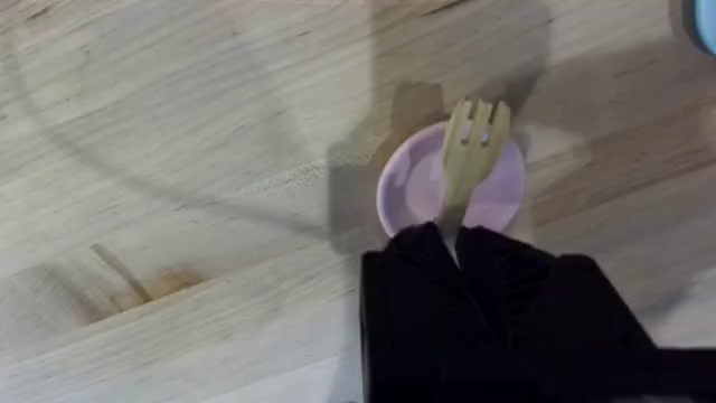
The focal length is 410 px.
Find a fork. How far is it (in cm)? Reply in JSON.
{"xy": [470, 146], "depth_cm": 18.5}
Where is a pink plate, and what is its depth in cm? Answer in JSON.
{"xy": [416, 186], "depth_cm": 21.6}
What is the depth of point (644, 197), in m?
0.243
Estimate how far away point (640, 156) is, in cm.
22.9
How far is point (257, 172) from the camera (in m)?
0.208
